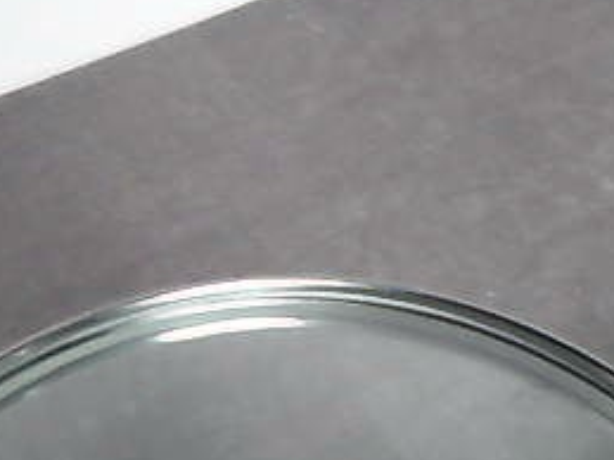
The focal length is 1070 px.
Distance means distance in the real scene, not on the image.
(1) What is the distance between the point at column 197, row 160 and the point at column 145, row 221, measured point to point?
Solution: It comes to 49 mm.
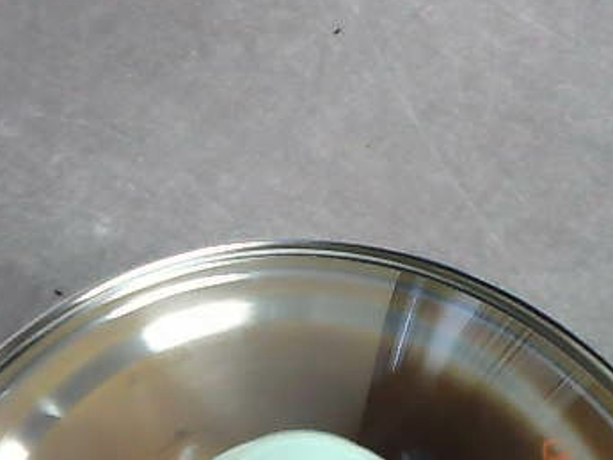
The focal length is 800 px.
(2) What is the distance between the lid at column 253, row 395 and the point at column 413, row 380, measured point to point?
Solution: It comes to 34 mm.
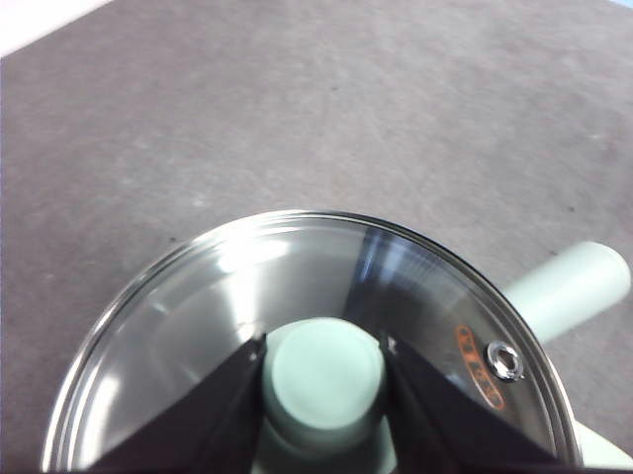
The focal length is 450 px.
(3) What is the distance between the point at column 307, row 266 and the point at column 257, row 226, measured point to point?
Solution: It comes to 25 mm.
